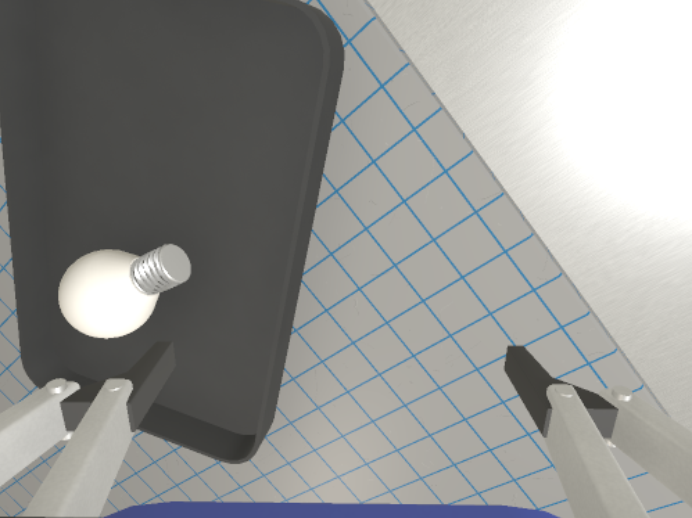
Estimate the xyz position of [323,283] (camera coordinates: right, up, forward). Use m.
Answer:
(-0.014, -0.016, 0.300)

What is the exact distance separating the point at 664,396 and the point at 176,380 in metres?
1.044

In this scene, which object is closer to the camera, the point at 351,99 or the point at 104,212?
the point at 351,99

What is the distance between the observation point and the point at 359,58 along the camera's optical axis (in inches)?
9.70

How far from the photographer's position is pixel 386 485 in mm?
349

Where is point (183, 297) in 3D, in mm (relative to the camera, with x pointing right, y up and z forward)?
(-114, -27, 328)

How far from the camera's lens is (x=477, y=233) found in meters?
0.265

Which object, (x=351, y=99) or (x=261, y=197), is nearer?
(x=351, y=99)

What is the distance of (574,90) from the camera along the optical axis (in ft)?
2.726

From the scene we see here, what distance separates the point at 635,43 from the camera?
0.785 m

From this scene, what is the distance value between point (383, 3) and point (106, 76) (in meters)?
0.707

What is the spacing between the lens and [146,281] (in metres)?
0.280

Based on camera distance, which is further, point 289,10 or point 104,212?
point 104,212

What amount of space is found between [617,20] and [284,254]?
0.794m

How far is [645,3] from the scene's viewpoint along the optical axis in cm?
76.3

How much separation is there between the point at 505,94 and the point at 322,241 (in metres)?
0.710

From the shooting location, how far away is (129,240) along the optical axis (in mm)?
321
